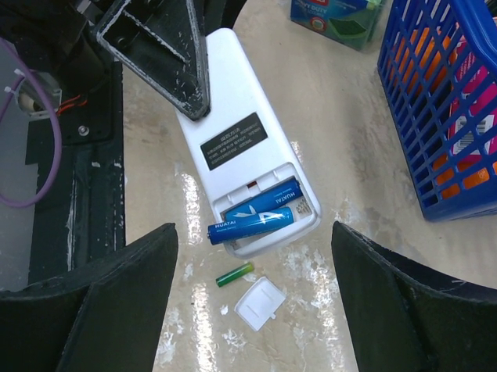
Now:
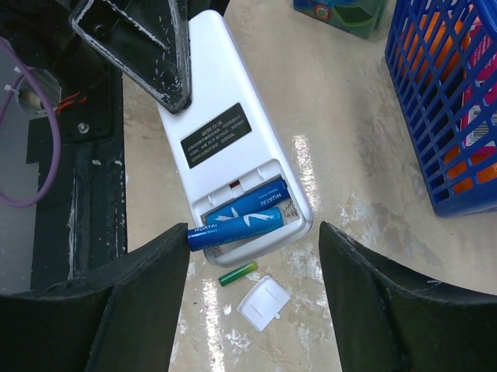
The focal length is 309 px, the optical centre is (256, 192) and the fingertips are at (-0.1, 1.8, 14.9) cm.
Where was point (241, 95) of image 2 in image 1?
[257, 105]
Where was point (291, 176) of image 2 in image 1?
[304, 177]
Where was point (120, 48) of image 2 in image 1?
[140, 60]
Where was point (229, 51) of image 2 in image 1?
[244, 65]
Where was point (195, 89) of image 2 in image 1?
[213, 99]
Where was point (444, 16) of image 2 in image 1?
[433, 32]
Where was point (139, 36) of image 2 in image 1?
[160, 49]
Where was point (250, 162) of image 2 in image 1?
[267, 164]
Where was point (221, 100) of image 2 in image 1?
[238, 109]
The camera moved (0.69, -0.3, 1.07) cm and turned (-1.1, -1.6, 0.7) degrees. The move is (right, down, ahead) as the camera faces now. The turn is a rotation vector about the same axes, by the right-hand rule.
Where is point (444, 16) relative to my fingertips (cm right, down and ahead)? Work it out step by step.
In image 1: (433, 32)
Lens distortion: small
Corrected for the turn = (433, 32) rotated by (1.1, 1.6, -0.7) degrees = (445, 19)
Parallax in y = 19 - 16 = 3 px, too small to triangulate
Depth by eye: about 24.6 cm
Right of the camera: about 15.2 cm
Down from the camera: about -14.3 cm
From the fingertips = (right, down, depth) - fingertips = (15.2, -14.3, 24.6) - (-0.1, 1.8, 14.9) = (15.3, -16.1, 9.7) cm
Between the fingers? no
